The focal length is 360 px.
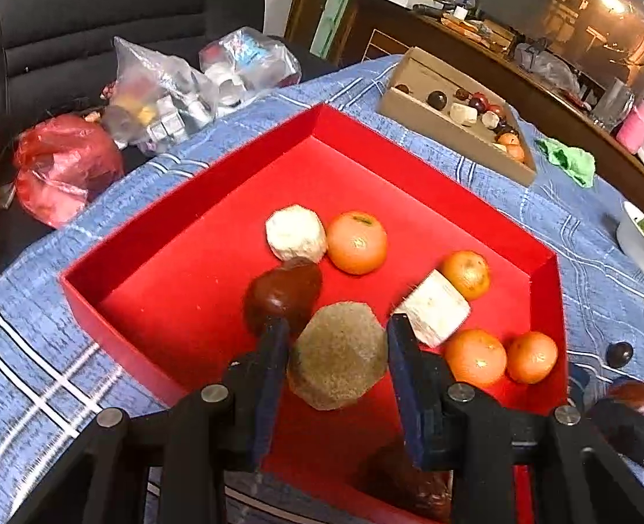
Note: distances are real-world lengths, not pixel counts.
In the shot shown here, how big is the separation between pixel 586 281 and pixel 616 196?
0.45m

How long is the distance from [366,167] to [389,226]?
64 mm

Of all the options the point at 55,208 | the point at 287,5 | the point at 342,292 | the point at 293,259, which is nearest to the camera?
the point at 293,259

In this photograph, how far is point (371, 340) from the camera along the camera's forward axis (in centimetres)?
11.4

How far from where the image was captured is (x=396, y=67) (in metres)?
0.43

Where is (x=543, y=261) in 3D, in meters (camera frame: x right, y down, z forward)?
(0.186, 0.003, 0.260)

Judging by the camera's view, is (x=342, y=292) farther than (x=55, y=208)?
No

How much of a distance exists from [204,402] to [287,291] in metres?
0.08

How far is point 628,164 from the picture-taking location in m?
0.66

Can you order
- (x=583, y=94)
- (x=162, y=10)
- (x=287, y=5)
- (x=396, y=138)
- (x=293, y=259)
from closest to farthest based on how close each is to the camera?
(x=293, y=259) < (x=396, y=138) < (x=162, y=10) < (x=583, y=94) < (x=287, y=5)

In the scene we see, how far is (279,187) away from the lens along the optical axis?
23.1cm

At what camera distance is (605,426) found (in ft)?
0.33

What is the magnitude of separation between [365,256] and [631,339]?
1.057 ft

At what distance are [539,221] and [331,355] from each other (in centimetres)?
35.2

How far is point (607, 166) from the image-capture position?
0.70 m

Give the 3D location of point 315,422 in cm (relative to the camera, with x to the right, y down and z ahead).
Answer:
(-0.3, 7.0, 14.5)

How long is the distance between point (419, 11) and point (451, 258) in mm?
951

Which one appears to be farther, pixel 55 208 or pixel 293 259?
pixel 55 208

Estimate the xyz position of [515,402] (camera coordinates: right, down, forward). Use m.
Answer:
(0.116, 0.088, 0.184)

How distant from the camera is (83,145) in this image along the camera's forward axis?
1.591 ft

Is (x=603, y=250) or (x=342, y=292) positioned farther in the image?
(x=603, y=250)

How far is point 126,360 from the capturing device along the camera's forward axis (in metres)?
0.12

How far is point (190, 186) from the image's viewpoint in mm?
164
